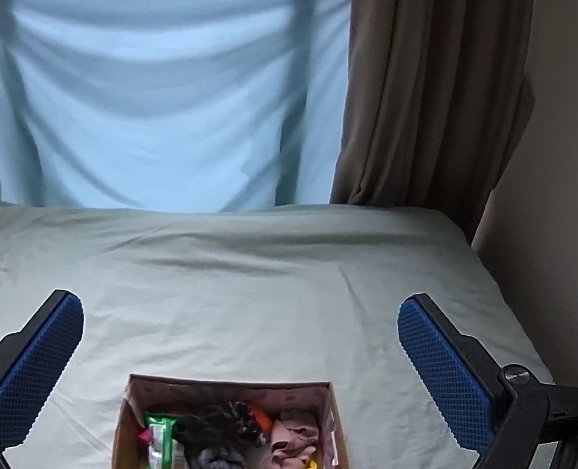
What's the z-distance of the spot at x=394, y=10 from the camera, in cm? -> 74.9
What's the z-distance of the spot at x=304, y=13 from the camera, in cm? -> 90.6
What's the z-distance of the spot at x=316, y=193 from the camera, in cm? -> 122.2
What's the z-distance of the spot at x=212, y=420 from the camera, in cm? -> 47.6
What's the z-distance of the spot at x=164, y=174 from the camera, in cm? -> 110.9
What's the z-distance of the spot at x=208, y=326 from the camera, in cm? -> 71.7
